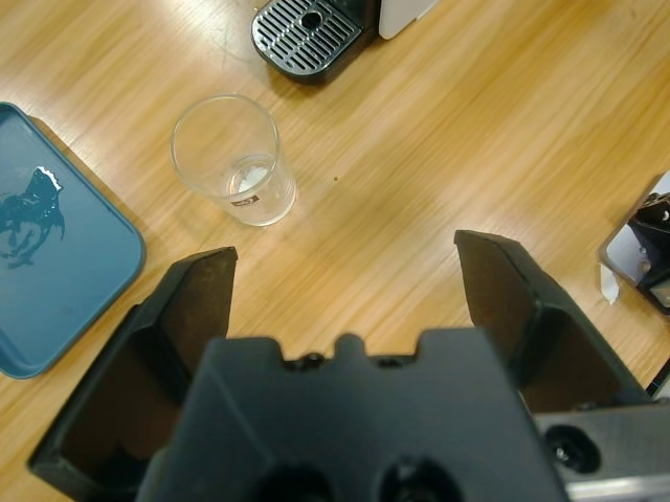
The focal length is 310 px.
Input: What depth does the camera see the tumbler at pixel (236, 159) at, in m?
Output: Estimated at 0.282 m.
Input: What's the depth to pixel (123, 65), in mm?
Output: Close to 295 mm.
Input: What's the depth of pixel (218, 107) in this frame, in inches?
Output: Estimated at 8.4 in.
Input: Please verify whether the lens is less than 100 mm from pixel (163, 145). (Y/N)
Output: N
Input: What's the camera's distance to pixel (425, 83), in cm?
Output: The depth is 28.8 cm.
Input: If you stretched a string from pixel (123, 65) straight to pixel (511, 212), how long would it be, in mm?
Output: Roughly 390 mm.
